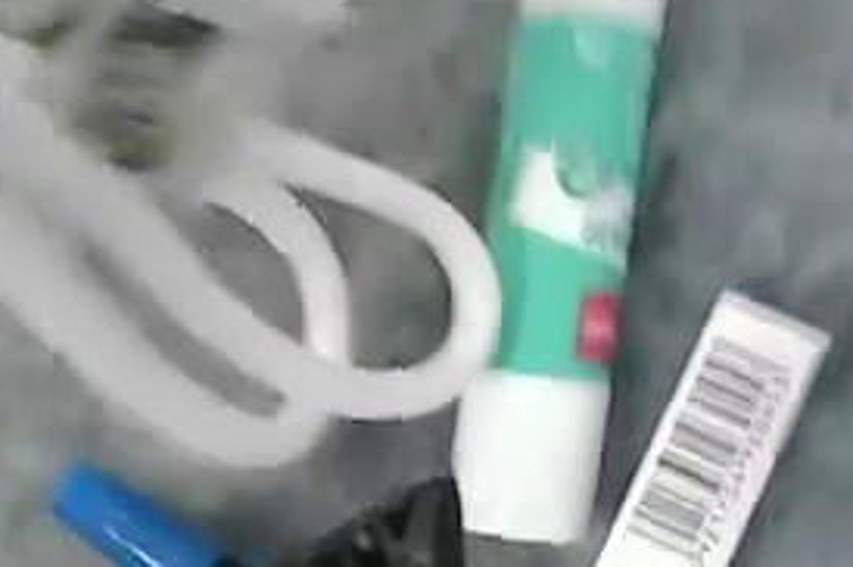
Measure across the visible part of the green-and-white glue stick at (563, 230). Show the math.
True size ≈ 1.9 cm
Edge pixels: (484, 219), (625, 240)
Size in pixels = sqrt((625 - 484)^2 + (240 - 219)^2) = 143 px
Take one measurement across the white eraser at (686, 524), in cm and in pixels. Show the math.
True size ≈ 1.5 cm
Edge pixels: (627, 498), (735, 547)
Size in pixels = sqrt((735 - 627)^2 + (547 - 498)^2) = 119 px
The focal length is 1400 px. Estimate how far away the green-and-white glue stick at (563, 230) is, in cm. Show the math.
Depth = focal length * true size / size in pixels = 1400 * 1.9 / 143 = 18.6 cm
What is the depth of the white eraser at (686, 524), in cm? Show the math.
Depth = focal length * true size / size in pixels = 1400 * 1.5 / 119 = 17.6 cm
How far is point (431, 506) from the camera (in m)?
0.126
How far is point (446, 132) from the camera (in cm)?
20.0
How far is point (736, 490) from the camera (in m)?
0.178
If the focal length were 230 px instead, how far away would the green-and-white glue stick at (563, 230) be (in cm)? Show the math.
Depth = focal length * true size / size in pixels = 230 * 1.9 / 143 = 3.1 cm
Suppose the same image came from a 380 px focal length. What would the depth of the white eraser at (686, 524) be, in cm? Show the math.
Depth = focal length * true size / size in pixels = 380 * 1.5 / 119 = 4.8 cm
